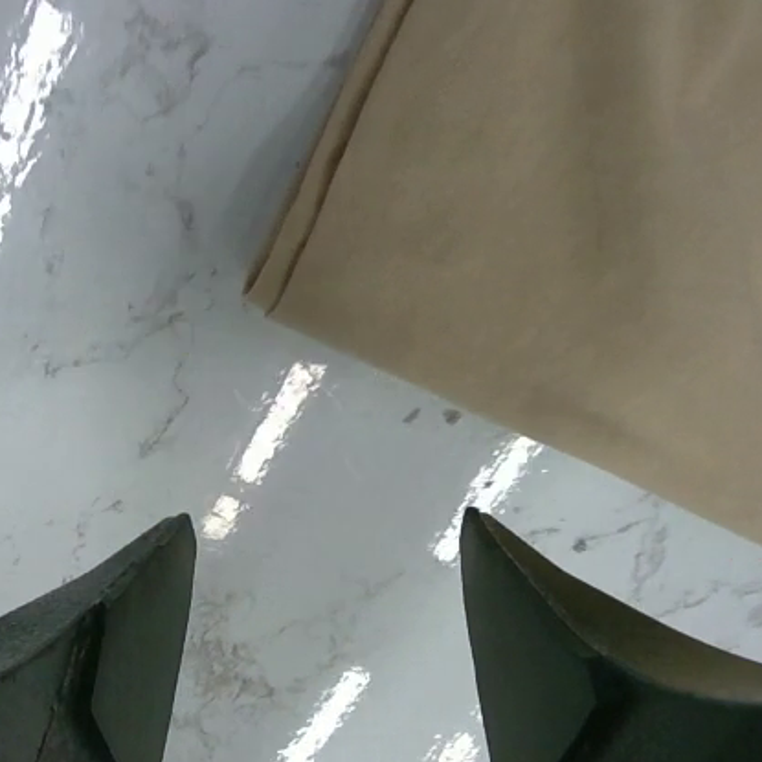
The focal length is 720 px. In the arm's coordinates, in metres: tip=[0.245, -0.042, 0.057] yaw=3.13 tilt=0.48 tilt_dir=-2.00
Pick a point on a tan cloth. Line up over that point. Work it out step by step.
Tan cloth: pixel (612, 221)
Spot straight below the gripper: (286, 435)
Gap right in the image: about 0.085 m
Gap up in the image: about 0.053 m
Image right, in the arm's axes = (cos(yaw), sin(yaw)) = (cos(3.13), sin(3.13)) = (-1.000, 0.012)
Image up, in the arm's axes = (-sin(yaw), cos(yaw)) = (-0.012, -1.000)
Move = gap right * image right + gap up * image up = 0.085 * (-1.000, 0.012) + 0.053 * (-0.012, -1.000) = (-0.086, -0.052) m
Target = tip + move = (0.245, -0.042) + (-0.086, -0.052) = (0.159, -0.094) m
Distance to move = sqrt((-0.086)^2 + (-0.052)^2) = 0.100 m
Lined up already (within 0.02 m)? 0.100 >= 0.02, so no
